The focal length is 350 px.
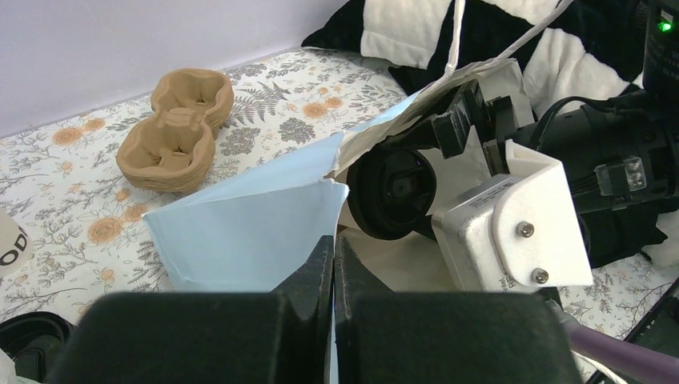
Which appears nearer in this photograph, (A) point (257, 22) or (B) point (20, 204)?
(B) point (20, 204)

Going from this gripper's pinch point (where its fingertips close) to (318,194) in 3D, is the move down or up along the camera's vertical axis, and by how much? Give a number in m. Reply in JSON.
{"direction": "up", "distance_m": 0.019}

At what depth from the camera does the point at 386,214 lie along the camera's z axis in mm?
276

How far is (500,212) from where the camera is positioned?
0.118m

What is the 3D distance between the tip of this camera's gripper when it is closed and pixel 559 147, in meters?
0.123

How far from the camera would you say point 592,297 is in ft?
1.405

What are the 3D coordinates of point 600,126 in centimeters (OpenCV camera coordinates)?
(12.7, -3.4, 16.6)

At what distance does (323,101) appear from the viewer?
616 mm

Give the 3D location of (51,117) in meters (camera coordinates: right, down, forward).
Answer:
(-0.469, -0.127, 0.551)

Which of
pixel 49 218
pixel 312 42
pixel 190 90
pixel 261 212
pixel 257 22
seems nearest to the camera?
pixel 261 212

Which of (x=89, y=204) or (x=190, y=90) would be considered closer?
(x=89, y=204)

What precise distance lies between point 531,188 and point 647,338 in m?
0.441

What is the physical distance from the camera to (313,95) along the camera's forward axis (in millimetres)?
625

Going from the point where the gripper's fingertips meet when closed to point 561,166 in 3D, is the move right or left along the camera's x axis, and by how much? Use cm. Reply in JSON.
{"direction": "right", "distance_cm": 8.0}

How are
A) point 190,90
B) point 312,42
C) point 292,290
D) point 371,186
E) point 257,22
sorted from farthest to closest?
point 312,42 → point 257,22 → point 190,90 → point 371,186 → point 292,290

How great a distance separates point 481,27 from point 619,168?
1.453 ft

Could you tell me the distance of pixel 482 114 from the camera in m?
0.206

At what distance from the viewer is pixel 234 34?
0.635 metres

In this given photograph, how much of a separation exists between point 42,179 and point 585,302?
742 mm

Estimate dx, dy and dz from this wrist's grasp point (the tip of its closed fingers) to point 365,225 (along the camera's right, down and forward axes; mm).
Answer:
(22, 5, 126)

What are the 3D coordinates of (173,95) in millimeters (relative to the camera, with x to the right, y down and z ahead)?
(-252, -150, 512)

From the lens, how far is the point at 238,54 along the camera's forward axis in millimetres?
666

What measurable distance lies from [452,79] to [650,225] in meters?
0.419

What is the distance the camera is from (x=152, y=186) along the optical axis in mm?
420

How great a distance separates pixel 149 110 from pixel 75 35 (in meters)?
0.135

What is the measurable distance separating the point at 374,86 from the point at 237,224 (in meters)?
0.511

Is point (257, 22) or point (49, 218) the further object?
point (257, 22)
